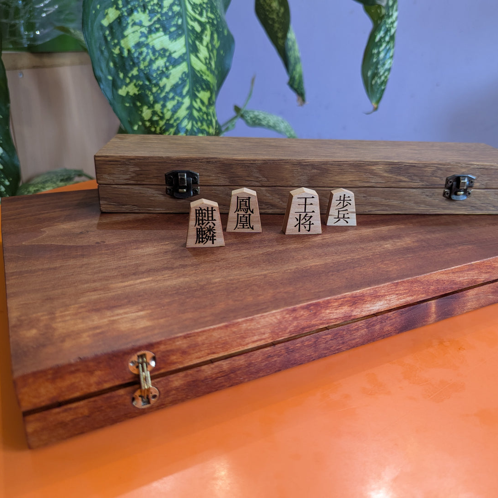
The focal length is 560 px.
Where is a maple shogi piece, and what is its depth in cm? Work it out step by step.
Position in the image: (204, 224)
Opposite edges: (203, 199), (205, 246)
Apparent size = sqrt((205 - 203)^2 + (246 - 199)^2) = 47 px
Physical size: about 2.8 cm
Depth = focal length * physical size / apparent size = 560 * 2.8 / 47 = 33.4 cm
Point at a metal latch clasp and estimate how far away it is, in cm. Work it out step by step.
Position in the image: (144, 378)
Opposite edges: (142, 351), (145, 407)
Apparent size = sqrt((145 - 142)^2 + (407 - 351)^2) = 56 px
Physical size: about 2.5 cm
Depth = focal length * physical size / apparent size = 560 * 2.5 / 56 = 25.0 cm
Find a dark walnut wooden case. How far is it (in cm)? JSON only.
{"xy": [242, 296], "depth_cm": 28.7}
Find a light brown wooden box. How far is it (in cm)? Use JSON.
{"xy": [312, 170], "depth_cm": 39.6}
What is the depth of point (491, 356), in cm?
31.0
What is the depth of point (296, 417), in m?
0.265
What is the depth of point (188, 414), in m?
0.265
